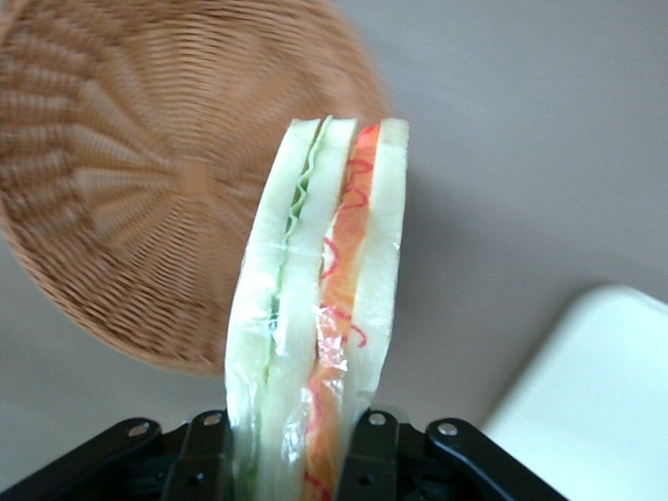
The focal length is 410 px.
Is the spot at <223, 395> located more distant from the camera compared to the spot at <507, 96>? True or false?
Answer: True
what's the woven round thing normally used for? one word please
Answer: storage
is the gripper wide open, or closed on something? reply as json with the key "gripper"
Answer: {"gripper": "closed"}
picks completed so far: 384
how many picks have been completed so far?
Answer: 384 picks have been completed so far.
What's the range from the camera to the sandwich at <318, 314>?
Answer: 11.7 cm
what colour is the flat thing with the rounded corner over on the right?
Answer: white, slightly bluish
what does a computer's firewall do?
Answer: filters network traffic
